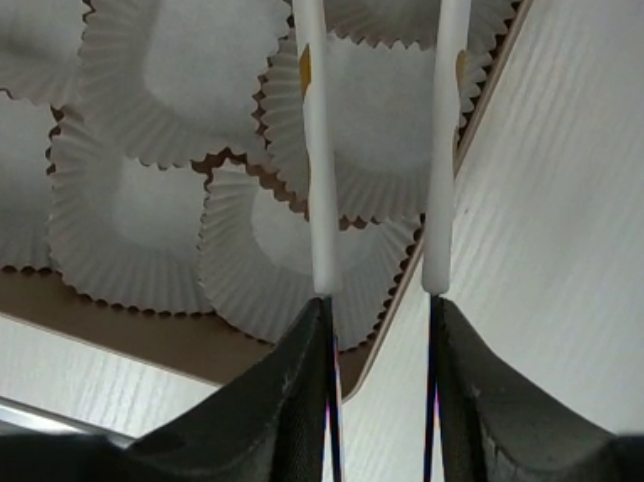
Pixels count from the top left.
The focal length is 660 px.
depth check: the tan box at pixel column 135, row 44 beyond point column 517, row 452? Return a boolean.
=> true
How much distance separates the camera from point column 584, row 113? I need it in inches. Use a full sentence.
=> Point column 584, row 113 has a depth from the camera of 8.8 in.
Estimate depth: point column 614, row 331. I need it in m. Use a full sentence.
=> In camera coordinates, point column 614, row 331 has a depth of 0.257 m.
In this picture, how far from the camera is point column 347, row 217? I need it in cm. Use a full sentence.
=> The estimated depth of point column 347, row 217 from the camera is 21.4 cm.
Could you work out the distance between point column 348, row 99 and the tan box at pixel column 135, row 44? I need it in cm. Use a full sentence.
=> Going straight from point column 348, row 99 to the tan box at pixel column 135, row 44 covers 7.4 cm.
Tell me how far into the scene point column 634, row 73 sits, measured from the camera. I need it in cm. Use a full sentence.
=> From where the picture was taken, point column 634, row 73 is about 21.4 cm away.
